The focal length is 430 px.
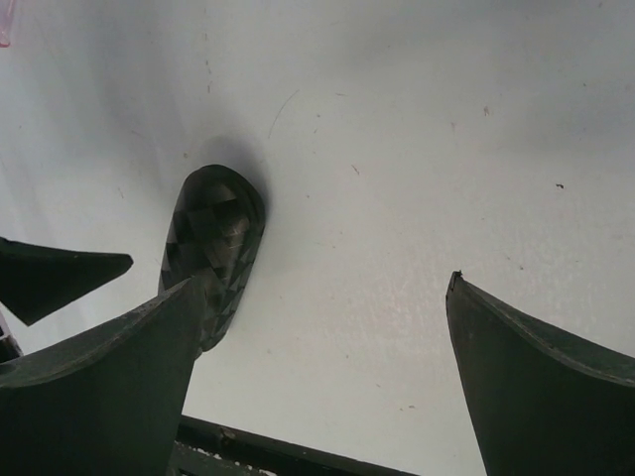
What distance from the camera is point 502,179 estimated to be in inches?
7.69

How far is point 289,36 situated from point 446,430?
25.1cm

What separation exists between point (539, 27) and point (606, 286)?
0.114 m

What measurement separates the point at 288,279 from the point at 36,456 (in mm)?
234

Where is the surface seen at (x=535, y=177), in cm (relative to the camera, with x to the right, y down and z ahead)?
(9.7, -2.7, 18.7)

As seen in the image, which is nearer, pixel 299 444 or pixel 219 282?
pixel 219 282

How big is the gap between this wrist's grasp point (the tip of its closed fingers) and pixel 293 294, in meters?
0.153

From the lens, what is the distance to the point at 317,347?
303mm

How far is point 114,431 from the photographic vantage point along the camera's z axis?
87 millimetres

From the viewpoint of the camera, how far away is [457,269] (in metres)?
0.222

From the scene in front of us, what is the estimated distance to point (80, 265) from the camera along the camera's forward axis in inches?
11.45

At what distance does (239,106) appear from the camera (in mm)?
273

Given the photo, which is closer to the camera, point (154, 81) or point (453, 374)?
point (453, 374)

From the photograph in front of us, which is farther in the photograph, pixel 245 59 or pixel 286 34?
pixel 245 59

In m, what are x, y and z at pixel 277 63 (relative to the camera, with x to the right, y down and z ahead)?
(-0.023, -0.100, 0.247)

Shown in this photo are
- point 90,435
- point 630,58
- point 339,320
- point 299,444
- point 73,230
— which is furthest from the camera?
point 73,230

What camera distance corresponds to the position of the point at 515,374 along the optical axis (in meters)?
0.094

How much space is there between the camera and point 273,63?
248mm

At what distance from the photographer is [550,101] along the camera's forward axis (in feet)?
0.572

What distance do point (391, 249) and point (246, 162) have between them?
4.48 inches

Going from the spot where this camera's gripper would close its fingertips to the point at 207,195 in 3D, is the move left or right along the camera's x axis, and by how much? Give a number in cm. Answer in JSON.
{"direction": "left", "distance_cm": 7.0}

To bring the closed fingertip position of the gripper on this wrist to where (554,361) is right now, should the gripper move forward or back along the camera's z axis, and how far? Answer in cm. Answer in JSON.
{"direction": "back", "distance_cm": 7.1}

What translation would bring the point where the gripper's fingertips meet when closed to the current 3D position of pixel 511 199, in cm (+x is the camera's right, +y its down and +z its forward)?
(8.8, -3.5, 4.6)

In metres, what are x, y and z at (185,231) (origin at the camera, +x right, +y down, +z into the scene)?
(-0.087, -0.004, 0.282)

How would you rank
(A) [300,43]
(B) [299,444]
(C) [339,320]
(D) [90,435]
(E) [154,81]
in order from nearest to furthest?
1. (D) [90,435]
2. (A) [300,43]
3. (C) [339,320]
4. (E) [154,81]
5. (B) [299,444]
